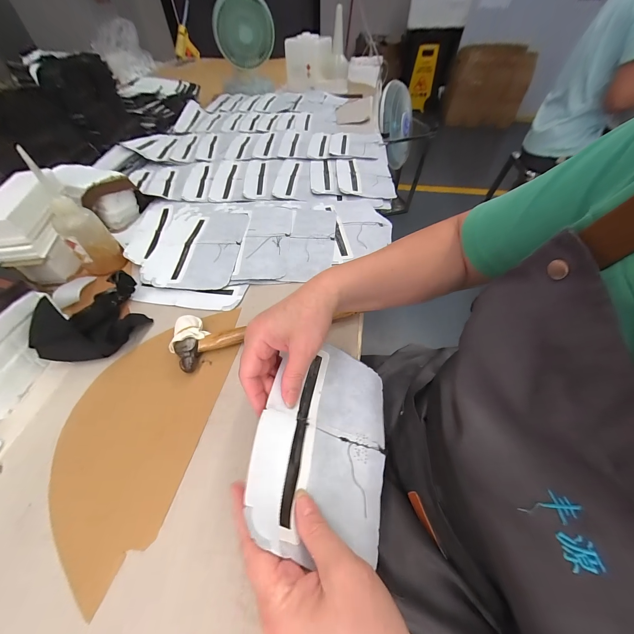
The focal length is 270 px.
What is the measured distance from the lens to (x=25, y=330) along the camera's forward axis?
33.2 centimetres

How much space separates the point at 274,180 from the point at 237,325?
1.360ft

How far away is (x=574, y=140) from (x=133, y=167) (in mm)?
1967

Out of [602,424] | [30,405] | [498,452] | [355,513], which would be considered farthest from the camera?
[30,405]

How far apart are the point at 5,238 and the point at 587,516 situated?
662mm

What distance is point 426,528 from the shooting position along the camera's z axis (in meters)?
0.328

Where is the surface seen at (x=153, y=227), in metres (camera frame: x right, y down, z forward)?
(-0.319, -0.175, 0.527)

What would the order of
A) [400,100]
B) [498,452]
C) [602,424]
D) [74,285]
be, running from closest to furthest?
[602,424] → [498,452] → [74,285] → [400,100]

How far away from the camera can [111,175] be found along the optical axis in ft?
1.684

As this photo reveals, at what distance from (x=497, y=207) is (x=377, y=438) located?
28.1 centimetres

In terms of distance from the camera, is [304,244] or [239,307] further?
[304,244]

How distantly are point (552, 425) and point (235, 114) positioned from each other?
1.194 m

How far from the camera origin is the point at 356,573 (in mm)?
164

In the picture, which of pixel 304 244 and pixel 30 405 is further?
pixel 304 244

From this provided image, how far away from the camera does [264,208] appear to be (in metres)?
0.559

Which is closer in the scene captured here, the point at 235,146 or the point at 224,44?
the point at 235,146

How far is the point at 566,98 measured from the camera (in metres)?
1.396

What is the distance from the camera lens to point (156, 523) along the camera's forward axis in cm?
24.8

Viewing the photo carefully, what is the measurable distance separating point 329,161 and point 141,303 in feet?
1.869

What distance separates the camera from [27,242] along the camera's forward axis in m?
0.385

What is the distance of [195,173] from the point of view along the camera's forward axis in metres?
0.655

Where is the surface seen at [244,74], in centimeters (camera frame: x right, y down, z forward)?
(-28.2, -94.5, 105.4)

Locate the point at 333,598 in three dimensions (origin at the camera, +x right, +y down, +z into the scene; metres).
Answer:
(0.010, 0.162, 0.155)
